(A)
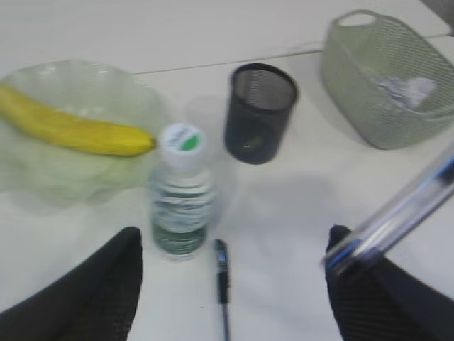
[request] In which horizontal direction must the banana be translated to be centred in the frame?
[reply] right
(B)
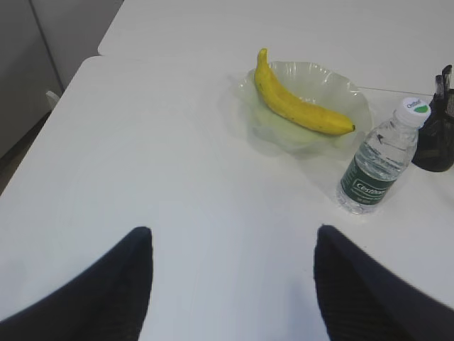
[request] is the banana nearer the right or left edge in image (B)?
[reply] right
